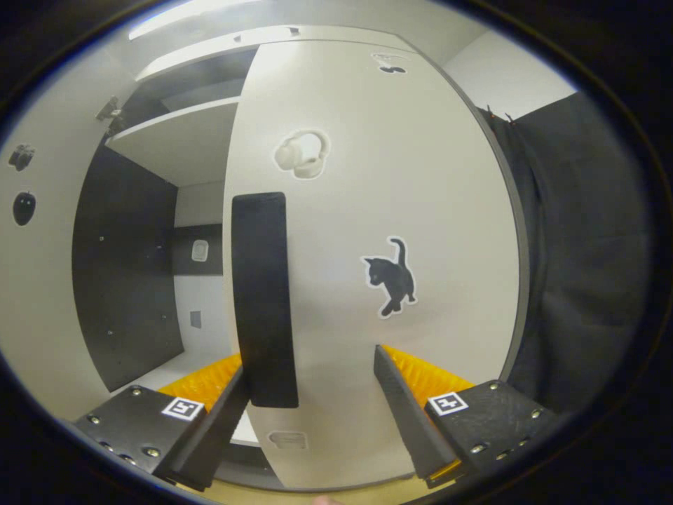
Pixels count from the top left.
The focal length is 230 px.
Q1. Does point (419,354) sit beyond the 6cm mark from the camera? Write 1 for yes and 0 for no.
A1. 1

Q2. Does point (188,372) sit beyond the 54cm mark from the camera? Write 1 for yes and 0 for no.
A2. 0

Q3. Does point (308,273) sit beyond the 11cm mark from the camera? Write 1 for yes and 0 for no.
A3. 1

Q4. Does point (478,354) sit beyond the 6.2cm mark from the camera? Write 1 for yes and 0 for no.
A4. 1

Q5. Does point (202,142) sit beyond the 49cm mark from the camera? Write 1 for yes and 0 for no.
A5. 0

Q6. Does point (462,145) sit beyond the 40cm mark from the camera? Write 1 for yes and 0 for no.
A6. 0

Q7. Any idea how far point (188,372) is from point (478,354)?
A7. About 45.0cm.

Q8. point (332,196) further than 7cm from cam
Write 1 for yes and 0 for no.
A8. 1

